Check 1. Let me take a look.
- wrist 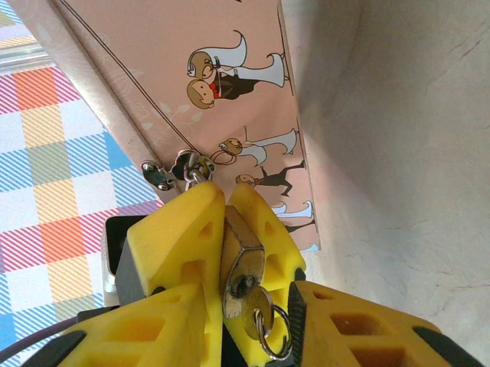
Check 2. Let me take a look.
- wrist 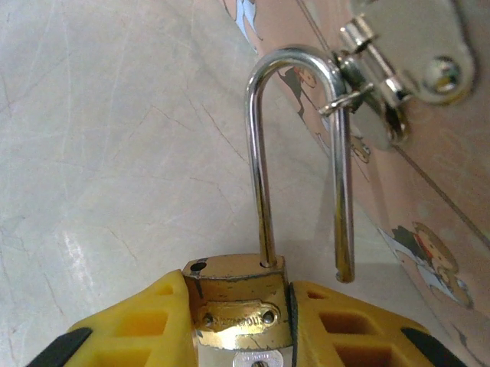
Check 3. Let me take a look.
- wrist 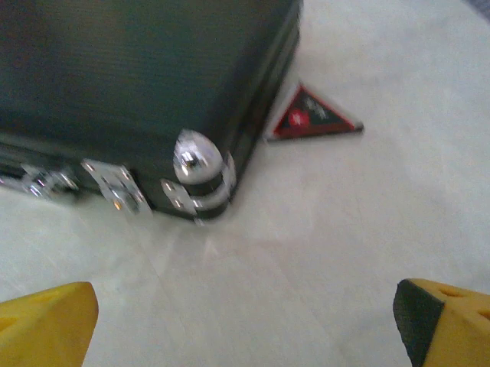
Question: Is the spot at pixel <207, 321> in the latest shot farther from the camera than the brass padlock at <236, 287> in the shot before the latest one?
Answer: yes

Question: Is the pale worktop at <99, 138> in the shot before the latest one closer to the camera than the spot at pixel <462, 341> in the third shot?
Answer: no

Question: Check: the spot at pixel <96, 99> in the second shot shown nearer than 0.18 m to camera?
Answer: yes

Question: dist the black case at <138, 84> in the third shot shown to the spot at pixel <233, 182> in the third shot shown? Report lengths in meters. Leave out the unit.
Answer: 0.070

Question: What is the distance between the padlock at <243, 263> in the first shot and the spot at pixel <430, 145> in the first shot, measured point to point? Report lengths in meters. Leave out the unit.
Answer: 0.103

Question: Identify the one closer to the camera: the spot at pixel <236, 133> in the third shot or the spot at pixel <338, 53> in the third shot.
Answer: spot at pixel <236, 133> in the third shot

